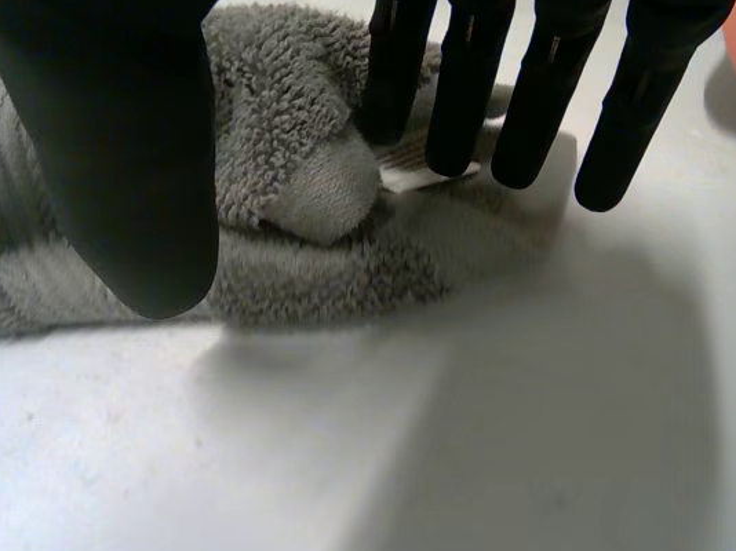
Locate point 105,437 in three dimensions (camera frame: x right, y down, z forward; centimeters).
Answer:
(-6.4, 3.9, 13.3)

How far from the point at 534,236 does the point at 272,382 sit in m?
0.095

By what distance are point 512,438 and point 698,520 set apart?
0.043 metres

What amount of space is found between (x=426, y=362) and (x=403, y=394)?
11mm

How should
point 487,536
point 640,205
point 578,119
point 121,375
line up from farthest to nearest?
point 578,119 → point 640,205 → point 121,375 → point 487,536

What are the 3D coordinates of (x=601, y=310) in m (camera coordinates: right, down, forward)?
(0.067, 0.010, 0.153)

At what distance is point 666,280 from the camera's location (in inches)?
6.34

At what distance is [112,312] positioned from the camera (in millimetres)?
151

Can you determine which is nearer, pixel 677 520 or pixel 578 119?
pixel 677 520

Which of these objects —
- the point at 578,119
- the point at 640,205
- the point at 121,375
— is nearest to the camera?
the point at 121,375

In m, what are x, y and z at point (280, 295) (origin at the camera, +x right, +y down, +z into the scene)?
(-0.024, 0.005, 0.149)

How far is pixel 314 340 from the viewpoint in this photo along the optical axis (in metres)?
0.148

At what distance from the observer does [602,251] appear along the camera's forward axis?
0.171 m

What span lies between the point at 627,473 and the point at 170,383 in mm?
114

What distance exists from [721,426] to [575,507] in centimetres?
4.4

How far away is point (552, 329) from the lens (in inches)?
5.83

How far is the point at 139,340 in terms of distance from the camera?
5.95 inches

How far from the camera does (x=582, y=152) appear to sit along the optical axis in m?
0.221

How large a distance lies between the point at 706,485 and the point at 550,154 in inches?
5.39

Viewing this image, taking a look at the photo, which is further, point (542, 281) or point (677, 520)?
point (542, 281)

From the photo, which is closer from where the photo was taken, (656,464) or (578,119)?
(656,464)

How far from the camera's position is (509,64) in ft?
1.113

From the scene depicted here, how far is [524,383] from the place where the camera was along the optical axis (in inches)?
5.40
